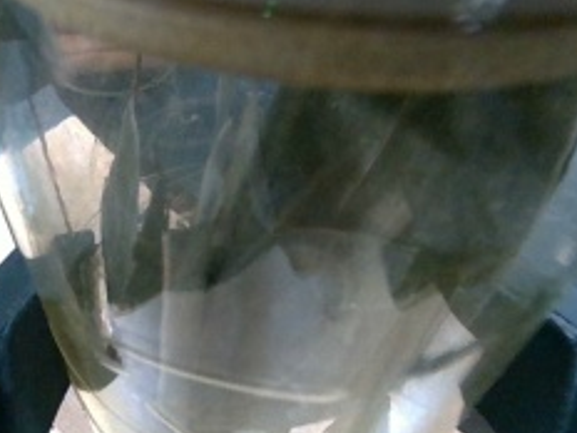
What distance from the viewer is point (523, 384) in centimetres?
8.4

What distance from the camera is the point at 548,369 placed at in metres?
0.079

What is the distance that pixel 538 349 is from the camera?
0.081m

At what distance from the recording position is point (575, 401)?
0.076 m

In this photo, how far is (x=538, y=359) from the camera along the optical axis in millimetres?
81

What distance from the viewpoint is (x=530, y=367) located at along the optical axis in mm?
83

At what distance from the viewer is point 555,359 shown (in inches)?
3.05

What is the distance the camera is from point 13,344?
0.065 m
